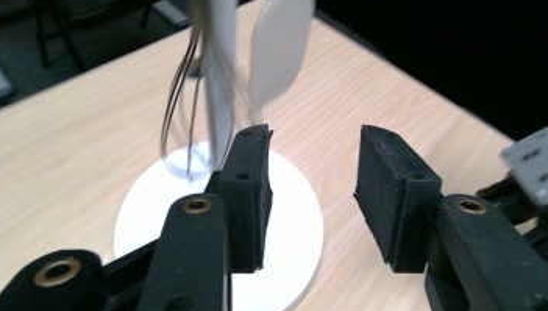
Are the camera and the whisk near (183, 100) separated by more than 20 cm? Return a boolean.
True
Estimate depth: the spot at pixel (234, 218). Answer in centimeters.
8.2 cm, roughly.
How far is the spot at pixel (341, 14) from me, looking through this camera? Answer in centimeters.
That's 140.1 cm.
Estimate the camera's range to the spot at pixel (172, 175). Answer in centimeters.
The spot at pixel (172, 175) sits about 38.0 cm away.
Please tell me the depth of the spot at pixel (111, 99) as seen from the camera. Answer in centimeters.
I'd estimate 45.3 cm.
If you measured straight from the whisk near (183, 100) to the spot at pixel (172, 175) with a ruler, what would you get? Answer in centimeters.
Looks like 12.8 cm.
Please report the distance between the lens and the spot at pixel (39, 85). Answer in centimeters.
It's roughly 129.8 cm from the lens.
